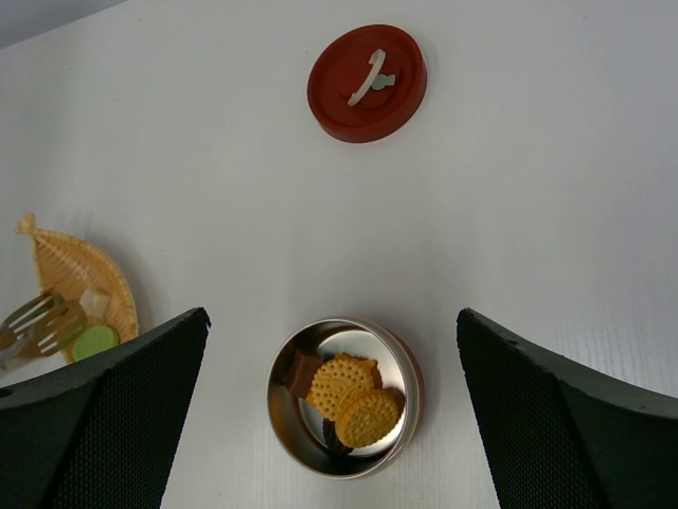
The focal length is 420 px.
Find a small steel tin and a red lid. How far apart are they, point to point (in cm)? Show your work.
Small steel tin: pixel (354, 336), depth ~ 33.8 cm
Red lid: pixel (342, 68), depth ~ 39.8 cm
Gap across the image ~ 24.7 cm
Depth gap = 39.8 - 33.8 = 6.0 cm
Total distance = sqrt(gap across the image**2 + depth gap**2) = sqrt(24.7**2 + 6.0**2) = 25.4 cm
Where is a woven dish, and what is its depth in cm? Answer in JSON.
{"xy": [71, 267], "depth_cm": 48.1}
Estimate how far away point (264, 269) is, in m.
0.401
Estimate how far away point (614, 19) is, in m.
0.331
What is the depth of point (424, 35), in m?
0.393
